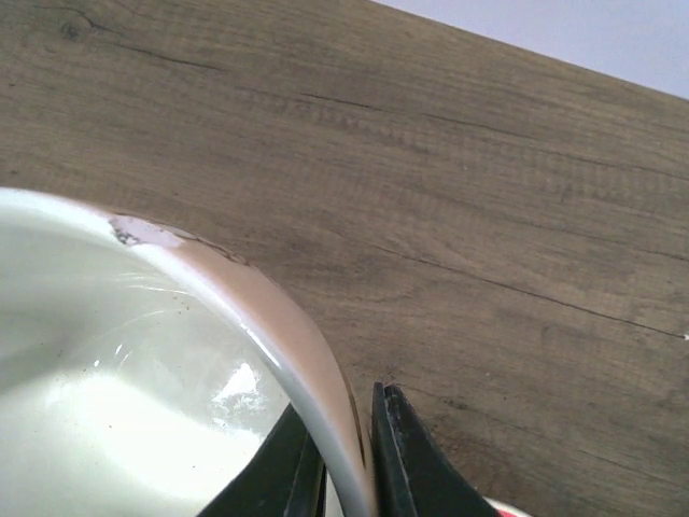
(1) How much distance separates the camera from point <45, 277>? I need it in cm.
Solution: I'd say 9.7 centimeters.
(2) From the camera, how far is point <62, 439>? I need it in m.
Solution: I'd say 0.119 meters.
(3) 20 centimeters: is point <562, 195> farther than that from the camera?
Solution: yes
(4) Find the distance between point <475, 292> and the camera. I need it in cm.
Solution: Point <475, 292> sits about 25.0 centimeters away.
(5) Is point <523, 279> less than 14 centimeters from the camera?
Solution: no
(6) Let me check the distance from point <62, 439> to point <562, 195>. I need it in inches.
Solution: Roughly 11.2 inches.
